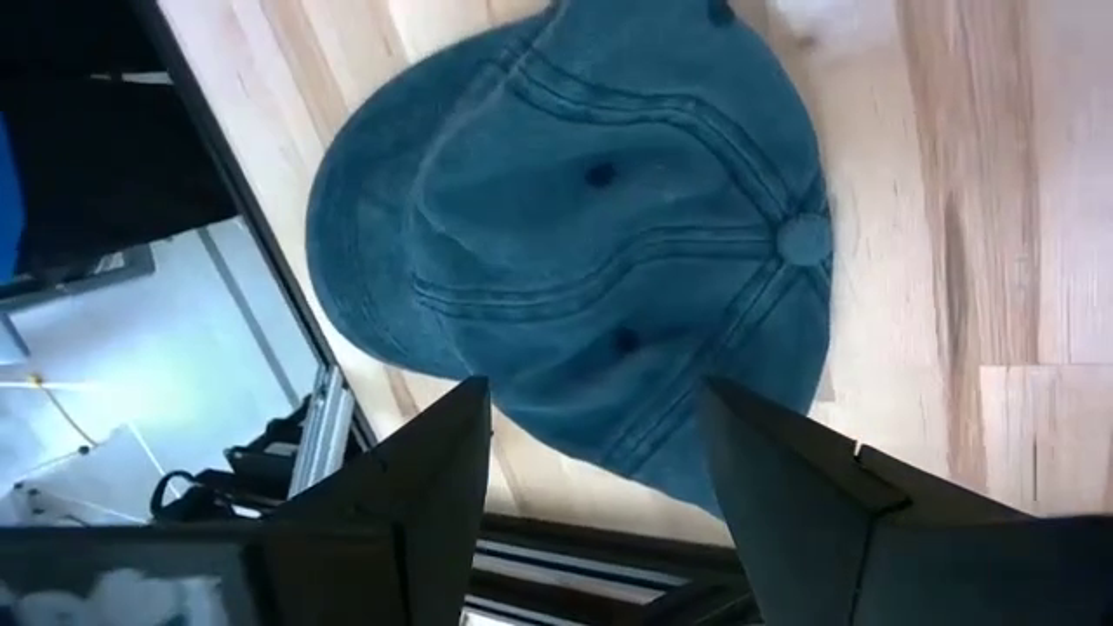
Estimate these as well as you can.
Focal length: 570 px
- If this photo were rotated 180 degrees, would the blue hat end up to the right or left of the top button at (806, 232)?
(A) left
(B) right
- B
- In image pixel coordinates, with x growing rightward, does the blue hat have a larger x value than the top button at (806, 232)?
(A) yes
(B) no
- B
